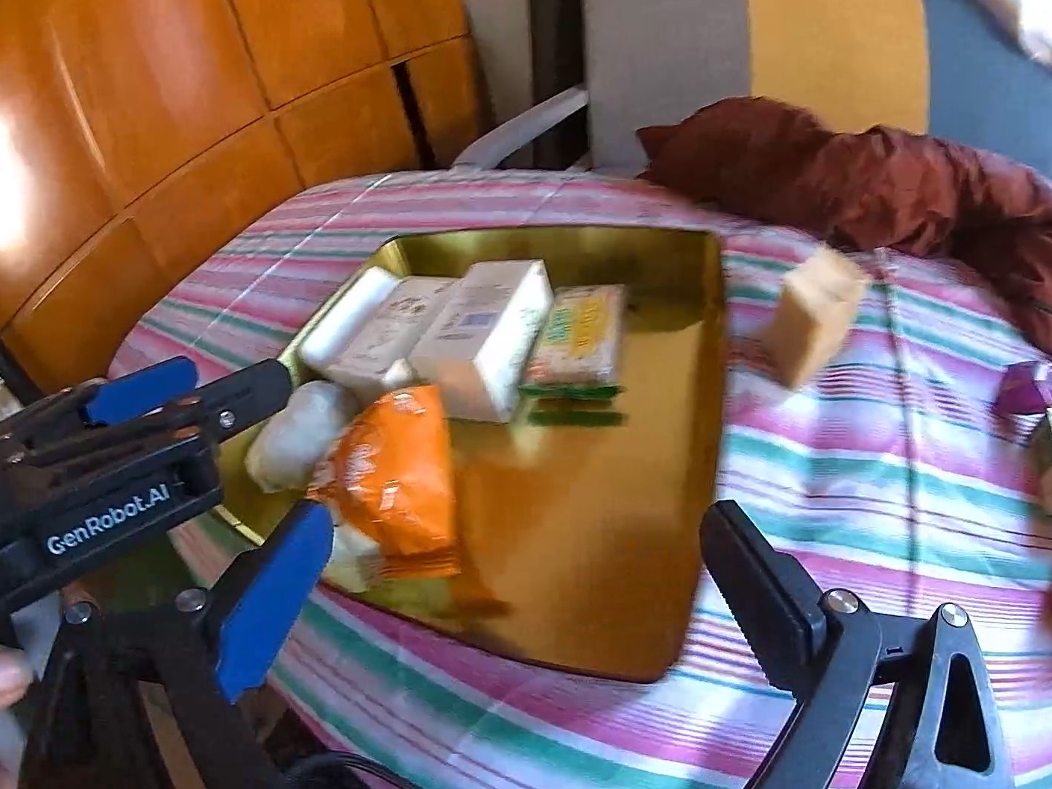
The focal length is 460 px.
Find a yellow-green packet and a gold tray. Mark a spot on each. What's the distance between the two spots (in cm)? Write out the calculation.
Yellow-green packet: at (578, 340), depth: about 27.2 cm
Gold tray: at (615, 586), depth: about 19.2 cm
Gap across the image: about 11.8 cm
Depth gap = 27.2 - 19.2 = 8.0 cm
Distance = sqrt(gap across the image^2 + depth gap^2) = sqrt(11.8^2 + 8.0^2) = 14.3 cm
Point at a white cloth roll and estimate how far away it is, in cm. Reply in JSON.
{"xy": [298, 437], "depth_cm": 24.4}
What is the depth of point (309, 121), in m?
0.863
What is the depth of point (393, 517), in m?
0.179
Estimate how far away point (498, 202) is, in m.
0.498
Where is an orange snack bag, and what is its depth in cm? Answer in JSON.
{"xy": [399, 482], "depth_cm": 19.0}
